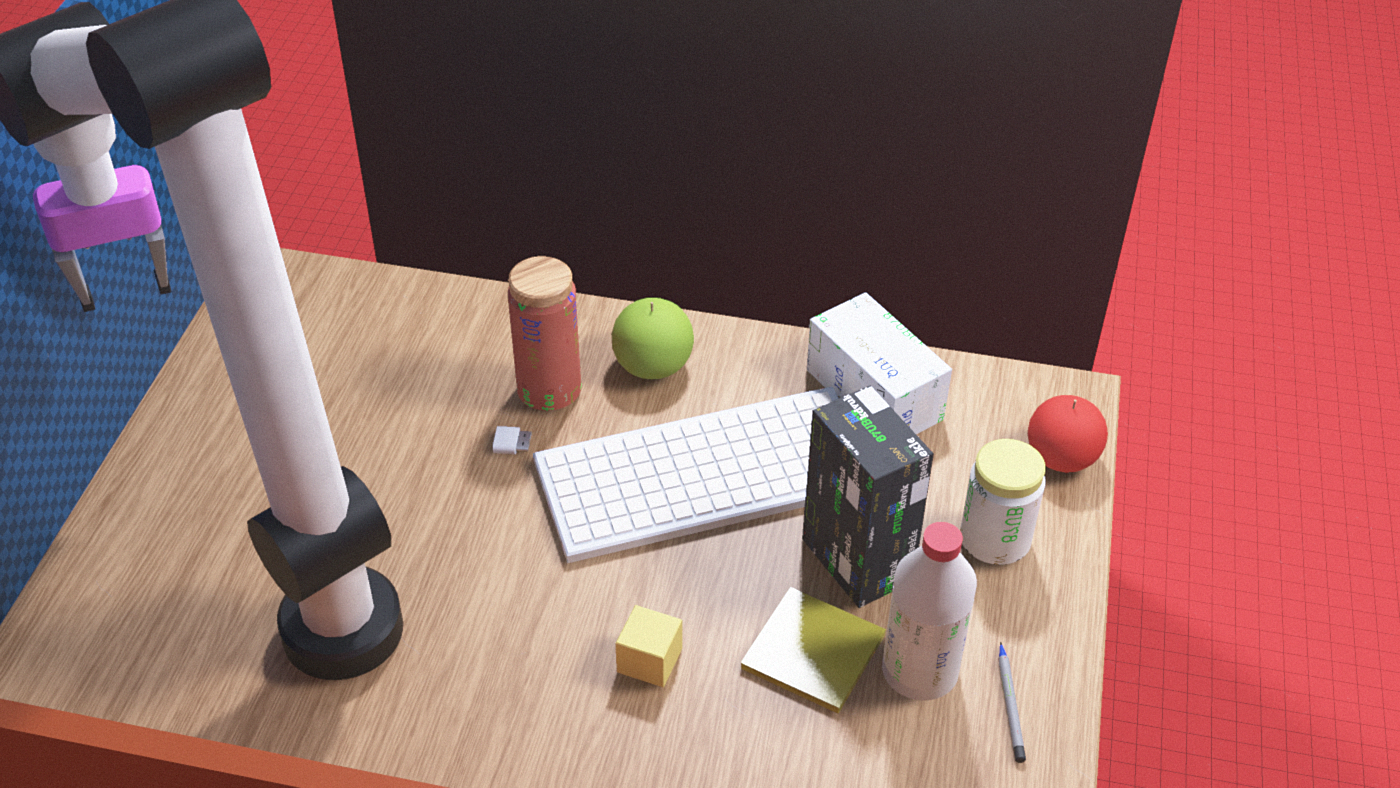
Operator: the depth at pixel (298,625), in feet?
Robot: 4.6 feet.
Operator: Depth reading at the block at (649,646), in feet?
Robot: 4.6 feet.
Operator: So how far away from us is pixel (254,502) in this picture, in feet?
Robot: 5.1 feet.
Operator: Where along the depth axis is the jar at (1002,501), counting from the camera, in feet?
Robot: 4.7 feet.
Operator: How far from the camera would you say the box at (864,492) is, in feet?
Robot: 4.5 feet.
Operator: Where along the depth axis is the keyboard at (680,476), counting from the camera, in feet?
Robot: 5.1 feet.
